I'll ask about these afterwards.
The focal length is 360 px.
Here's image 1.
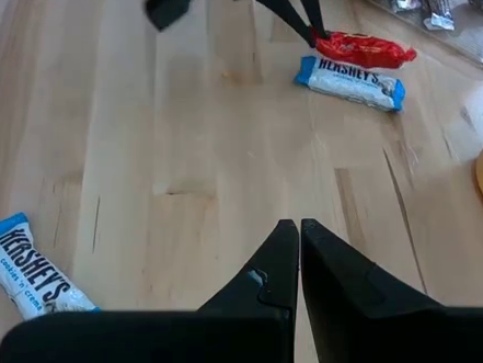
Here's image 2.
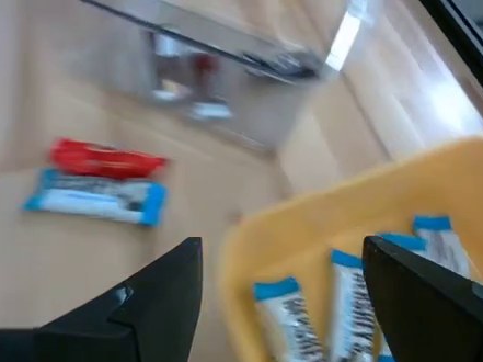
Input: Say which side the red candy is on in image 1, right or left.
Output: Right
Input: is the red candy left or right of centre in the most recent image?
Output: Left
